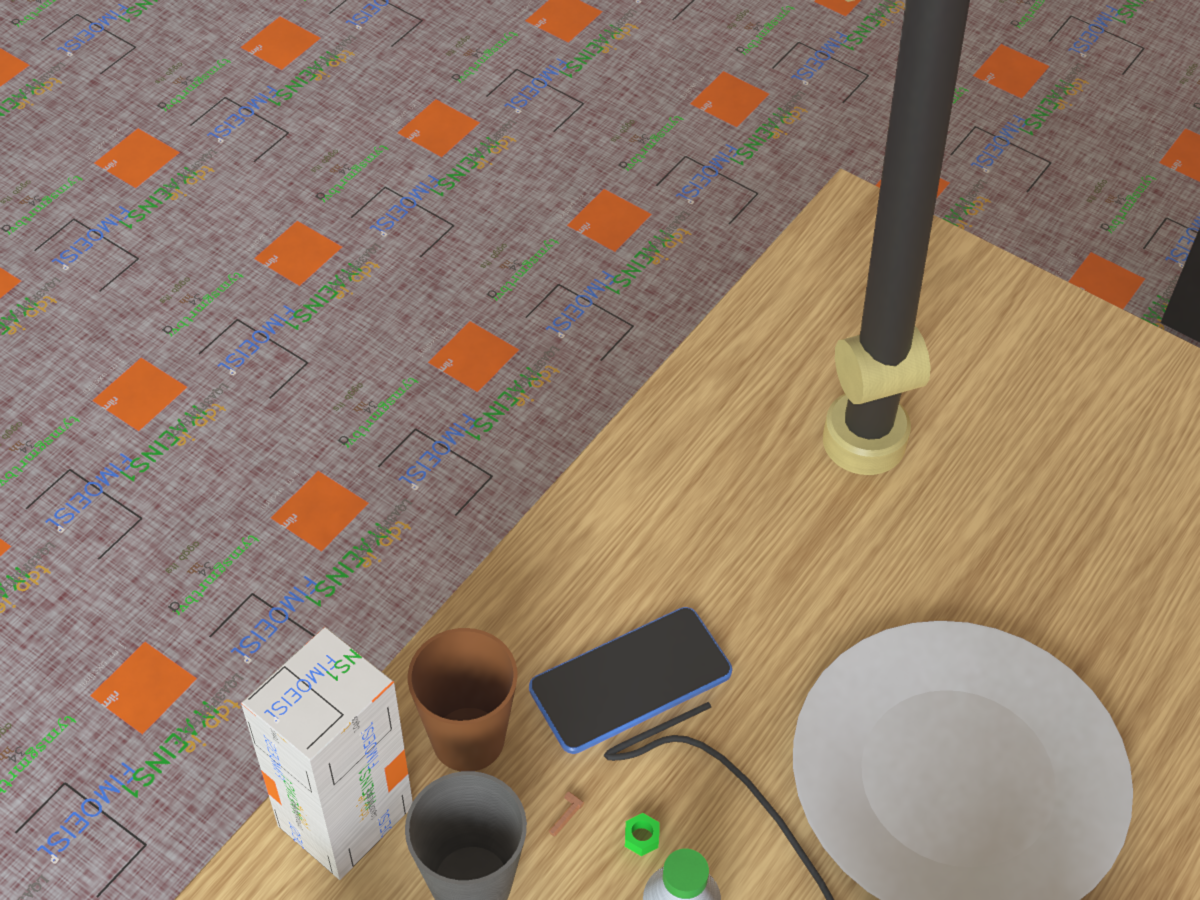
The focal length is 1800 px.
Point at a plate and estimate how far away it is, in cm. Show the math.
Position in the image: (961, 768)
Opposite edges: (793, 760), (1128, 760)
Size in pixels = 1128 - 793 = 335 px
True size ≈ 26.0 cm
Depth = focal length * true size / size in pixels = 1800 * 26.0 / 335 = 139.7 cm
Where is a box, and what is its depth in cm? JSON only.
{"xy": [331, 751], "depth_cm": 120.7}
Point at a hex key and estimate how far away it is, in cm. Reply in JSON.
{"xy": [567, 813], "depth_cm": 137.7}
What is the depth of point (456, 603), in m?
1.49
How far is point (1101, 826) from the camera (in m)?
1.37
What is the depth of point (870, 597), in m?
1.50
